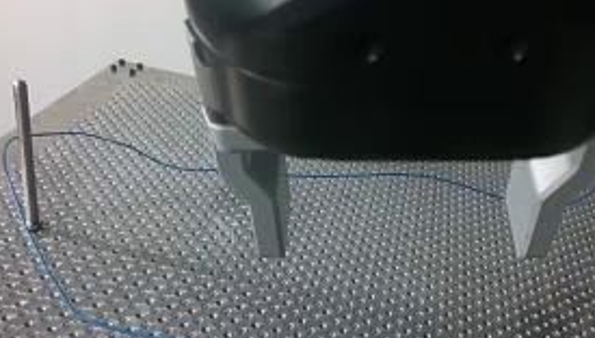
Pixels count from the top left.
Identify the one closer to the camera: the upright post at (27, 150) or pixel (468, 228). upright post at (27, 150)
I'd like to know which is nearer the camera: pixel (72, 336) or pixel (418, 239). pixel (72, 336)
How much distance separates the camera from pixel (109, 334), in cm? 57.1
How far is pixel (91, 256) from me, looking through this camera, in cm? 66.1
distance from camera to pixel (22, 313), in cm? 58.2
